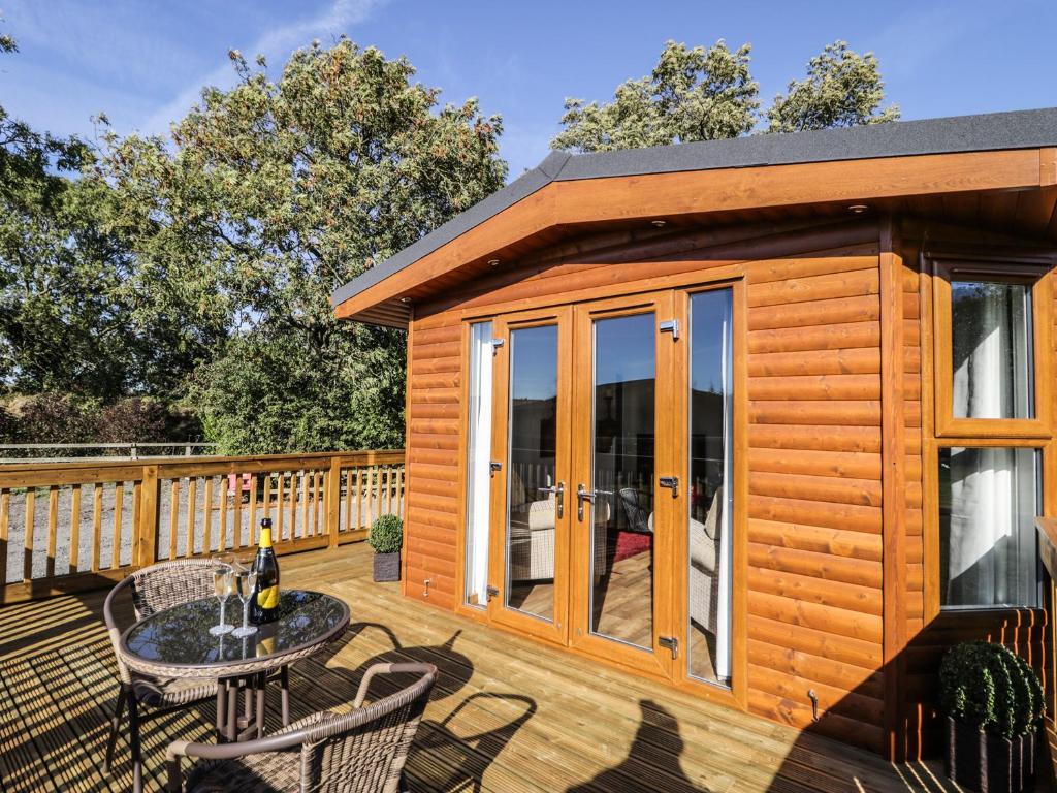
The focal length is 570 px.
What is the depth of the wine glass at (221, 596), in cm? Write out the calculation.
Opposite edges: (224, 563), (220, 637)
Real span ≈ 25.7 cm
Apparent span = √((224 - 220)² + (637 - 563)²) = 74 px
Depth = focal length · real span / apparent span = 570 · 25.7 / 74 = 198.0 cm
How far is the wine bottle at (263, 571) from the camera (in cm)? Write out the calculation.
Opposite edges: (267, 517), (262, 623)
Real span ≈ 39.0 cm
Apparent span = √((267 - 262)² + (623 - 517)²) = 106 px
Depth = focal length · real span / apparent span = 570 · 39.0 / 106 = 209.7 cm
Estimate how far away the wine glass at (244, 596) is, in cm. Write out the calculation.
Opposite edges: (247, 567), (244, 638)
Real span ≈ 27.5 cm
Apparent span = √((247 - 244)² + (638 - 567)²) = 71 px
Depth = focal length · real span / apparent span = 570 · 27.5 / 71 = 220.8 cm
